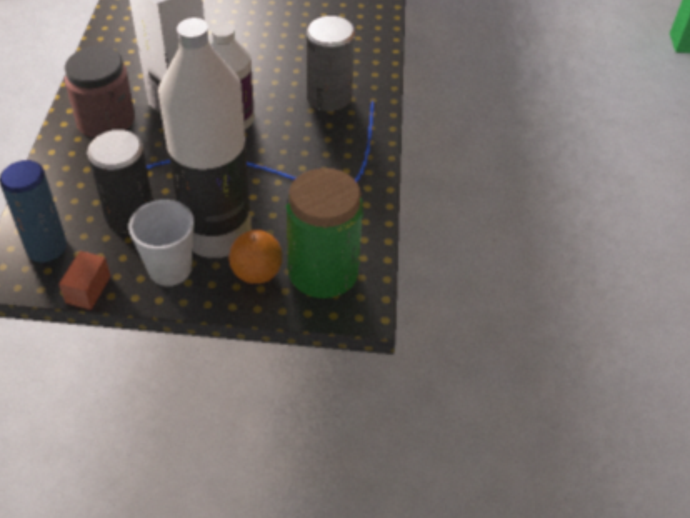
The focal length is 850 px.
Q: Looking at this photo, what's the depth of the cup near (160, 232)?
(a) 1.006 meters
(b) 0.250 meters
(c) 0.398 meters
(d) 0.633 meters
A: (a)
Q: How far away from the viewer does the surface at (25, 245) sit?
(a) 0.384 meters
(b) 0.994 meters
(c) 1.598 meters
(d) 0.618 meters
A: (b)
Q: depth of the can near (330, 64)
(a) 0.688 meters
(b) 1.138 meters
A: (b)
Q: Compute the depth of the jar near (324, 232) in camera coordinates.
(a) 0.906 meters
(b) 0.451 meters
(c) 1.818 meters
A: (a)
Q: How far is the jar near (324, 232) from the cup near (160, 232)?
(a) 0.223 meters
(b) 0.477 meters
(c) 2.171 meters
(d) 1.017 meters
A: (a)
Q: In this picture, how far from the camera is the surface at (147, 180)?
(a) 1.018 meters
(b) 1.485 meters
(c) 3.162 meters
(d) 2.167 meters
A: (a)
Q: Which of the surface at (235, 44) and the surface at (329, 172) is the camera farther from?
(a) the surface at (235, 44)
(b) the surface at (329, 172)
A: (a)
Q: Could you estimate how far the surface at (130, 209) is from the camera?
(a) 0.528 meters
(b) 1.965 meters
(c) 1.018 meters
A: (c)
